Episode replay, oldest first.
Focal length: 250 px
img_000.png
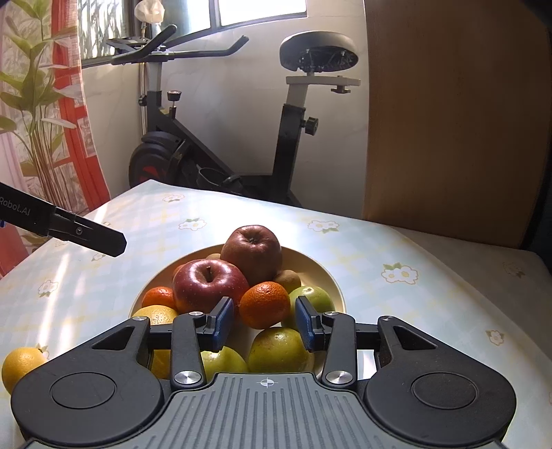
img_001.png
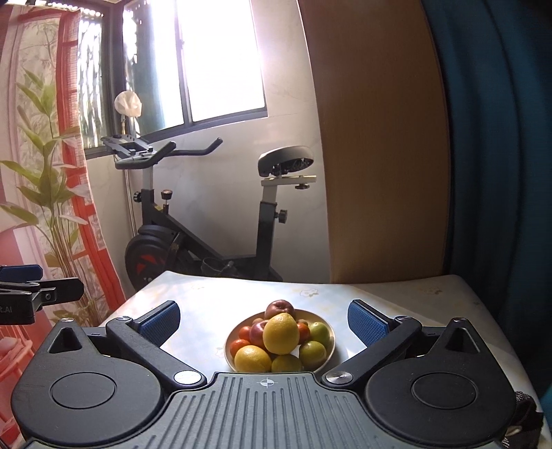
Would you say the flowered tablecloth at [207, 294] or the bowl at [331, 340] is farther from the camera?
flowered tablecloth

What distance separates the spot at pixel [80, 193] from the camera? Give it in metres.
0.796

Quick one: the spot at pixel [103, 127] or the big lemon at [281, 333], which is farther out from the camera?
spot at pixel [103, 127]

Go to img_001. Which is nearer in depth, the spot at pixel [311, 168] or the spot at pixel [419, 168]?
spot at pixel [419, 168]

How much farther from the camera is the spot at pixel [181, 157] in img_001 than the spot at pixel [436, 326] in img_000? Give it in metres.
1.130

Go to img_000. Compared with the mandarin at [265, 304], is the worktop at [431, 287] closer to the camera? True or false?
false

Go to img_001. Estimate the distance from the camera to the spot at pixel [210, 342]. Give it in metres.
0.475

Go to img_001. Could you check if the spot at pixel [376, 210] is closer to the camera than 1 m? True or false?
true

